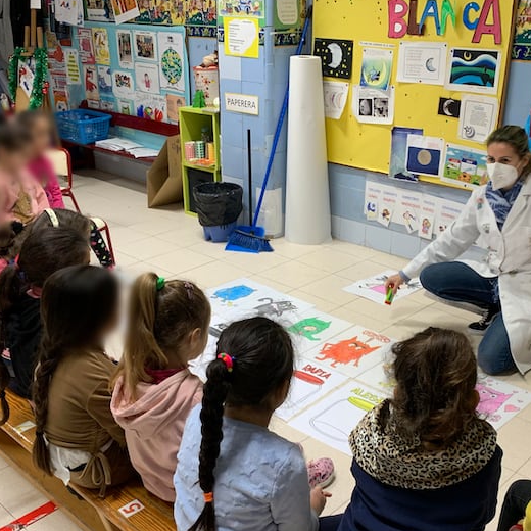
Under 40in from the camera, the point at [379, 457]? Nope
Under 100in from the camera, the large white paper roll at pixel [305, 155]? Nope
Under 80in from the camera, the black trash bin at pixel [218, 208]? Nope
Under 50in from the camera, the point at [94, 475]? Nope
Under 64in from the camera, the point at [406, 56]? Nope
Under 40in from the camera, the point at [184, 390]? Nope
